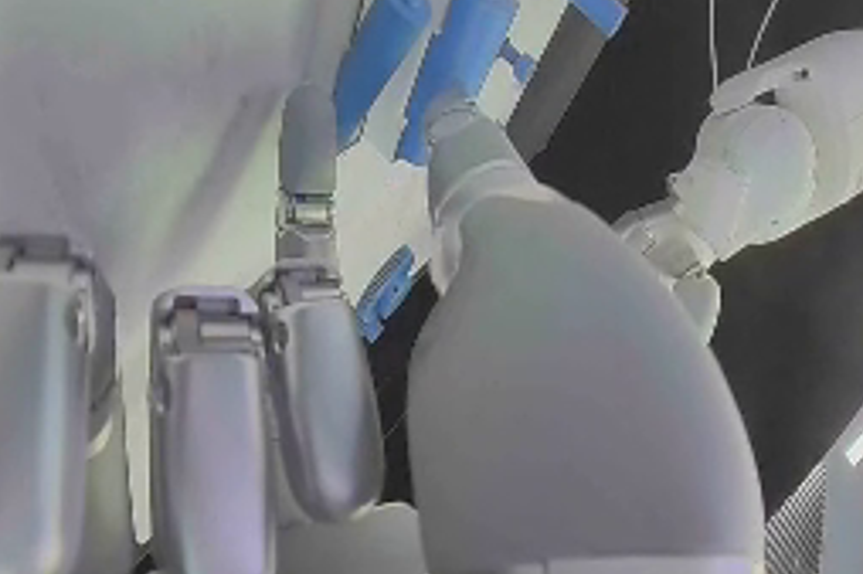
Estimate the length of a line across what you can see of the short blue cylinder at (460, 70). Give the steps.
True size ~ 2.0 cm
Opposite edges: (424, 55), (484, 80)
Apparent size = sqrt((484 - 424)**2 + (80 - 55)**2) = 65 px
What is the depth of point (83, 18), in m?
0.066
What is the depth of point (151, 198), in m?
0.108
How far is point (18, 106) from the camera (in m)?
0.064
